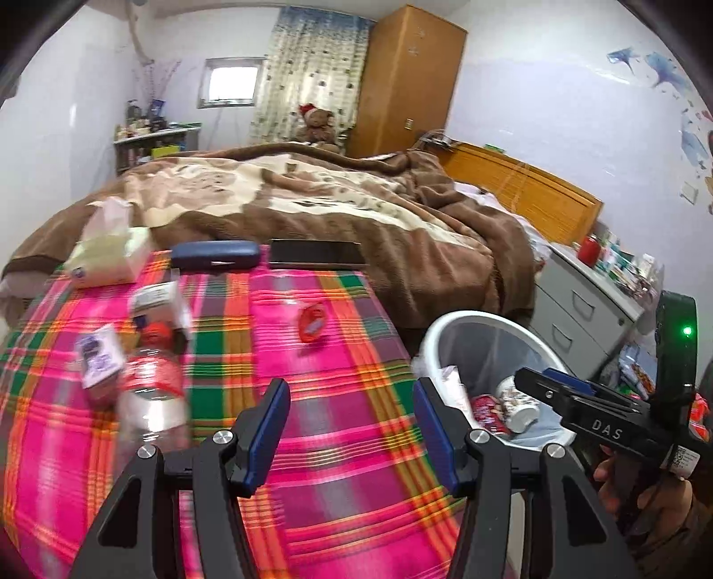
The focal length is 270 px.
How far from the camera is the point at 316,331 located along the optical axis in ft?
0.95

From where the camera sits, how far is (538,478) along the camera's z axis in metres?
0.06

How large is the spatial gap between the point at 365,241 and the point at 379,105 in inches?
67.46

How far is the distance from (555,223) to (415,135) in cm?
130.7

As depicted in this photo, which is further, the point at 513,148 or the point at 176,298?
the point at 513,148

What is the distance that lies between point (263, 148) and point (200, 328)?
1.42m

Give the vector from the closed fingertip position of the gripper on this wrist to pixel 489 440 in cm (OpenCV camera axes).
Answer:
(4.3, 0.5, -5.9)

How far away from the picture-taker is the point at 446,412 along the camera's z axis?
89mm

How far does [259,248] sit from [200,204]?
48.7 centimetres

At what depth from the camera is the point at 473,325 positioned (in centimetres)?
38.9

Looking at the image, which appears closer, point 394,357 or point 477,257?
point 394,357

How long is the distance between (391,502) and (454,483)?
0.15m

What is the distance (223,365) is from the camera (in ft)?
0.79

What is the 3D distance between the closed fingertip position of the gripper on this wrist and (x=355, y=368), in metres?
0.14

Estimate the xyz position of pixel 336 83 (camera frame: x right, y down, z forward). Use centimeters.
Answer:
(-15.7, -212.4, 188.9)

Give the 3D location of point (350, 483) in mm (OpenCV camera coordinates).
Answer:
(-2, 130, 179)

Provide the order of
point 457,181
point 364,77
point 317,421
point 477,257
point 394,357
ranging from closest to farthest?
point 317,421, point 394,357, point 477,257, point 457,181, point 364,77

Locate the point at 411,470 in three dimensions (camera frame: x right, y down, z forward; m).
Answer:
(0.048, 0.130, 0.195)

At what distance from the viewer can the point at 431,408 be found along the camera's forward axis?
9.2 cm

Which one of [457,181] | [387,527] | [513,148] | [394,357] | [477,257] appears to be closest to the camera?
[387,527]

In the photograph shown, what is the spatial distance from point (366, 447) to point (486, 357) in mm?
296

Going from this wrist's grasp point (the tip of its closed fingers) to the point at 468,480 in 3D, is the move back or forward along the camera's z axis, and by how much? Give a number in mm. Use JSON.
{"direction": "back", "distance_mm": 70}

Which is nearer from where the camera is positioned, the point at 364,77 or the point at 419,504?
the point at 419,504

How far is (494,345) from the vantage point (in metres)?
0.40

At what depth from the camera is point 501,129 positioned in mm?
1250

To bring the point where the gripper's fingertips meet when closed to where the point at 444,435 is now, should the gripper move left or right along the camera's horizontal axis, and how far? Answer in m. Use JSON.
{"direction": "right", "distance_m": 0.029}

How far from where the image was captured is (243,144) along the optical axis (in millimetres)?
2056
